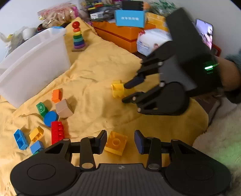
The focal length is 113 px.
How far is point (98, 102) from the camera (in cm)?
24.0
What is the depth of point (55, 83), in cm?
26.5
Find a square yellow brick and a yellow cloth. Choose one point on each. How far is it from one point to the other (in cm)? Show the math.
Square yellow brick: pixel (115, 142), depth ≈ 17.7 cm
Yellow cloth: pixel (98, 67), depth ≈ 30.3 cm
Gap across the image ≈ 18.0 cm
Depth gap = 30.3 − 17.7 = 12.6 cm
Straight-line distance = √(gap across the image² + depth gap²) = √(18.0² + 12.6²) = 22.0 cm
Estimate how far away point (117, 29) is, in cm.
33.8
